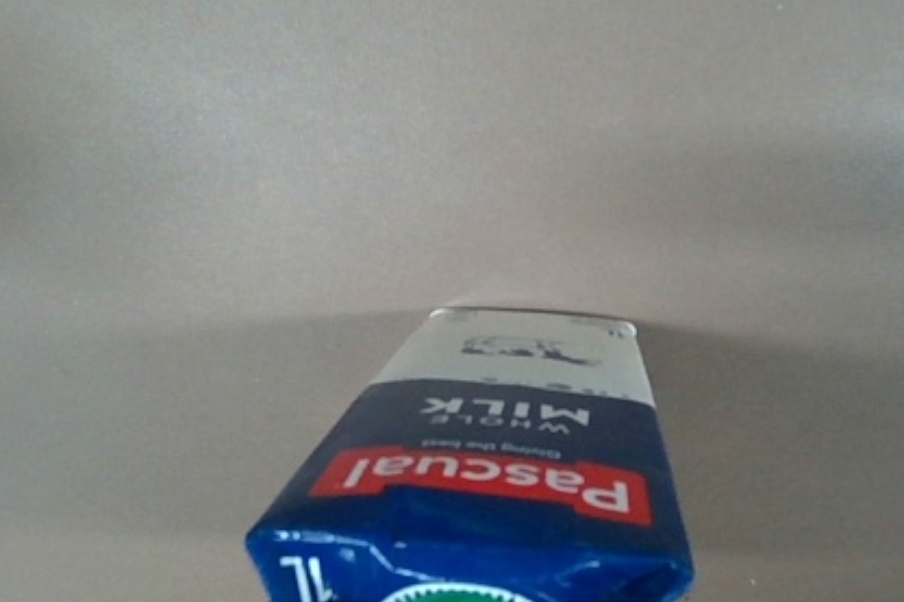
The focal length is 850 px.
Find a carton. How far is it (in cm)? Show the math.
Pixel: (481, 568)
Edge pixels: (266, 586), (687, 586)
Span in pixels = 687 − 266 = 421 px
Physical span ≈ 6.5 cm
Distance = focal length × physical span / span in pixels = 850 × 6.5 / 421 = 13.1 cm
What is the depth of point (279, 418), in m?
0.322
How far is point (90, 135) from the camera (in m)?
0.301
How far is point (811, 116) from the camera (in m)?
0.286
